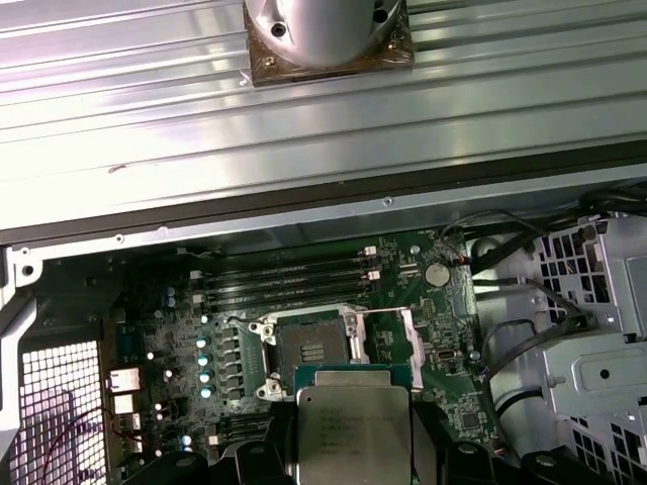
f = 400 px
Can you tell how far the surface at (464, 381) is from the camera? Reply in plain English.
In camera coordinates, the surface at (464, 381) has a depth of 33.2 cm.

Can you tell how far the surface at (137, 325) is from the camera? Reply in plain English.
In camera coordinates, the surface at (137, 325) has a depth of 34.5 cm.

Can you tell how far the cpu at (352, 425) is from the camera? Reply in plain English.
In camera coordinates, the cpu at (352, 425) has a depth of 14.3 cm.

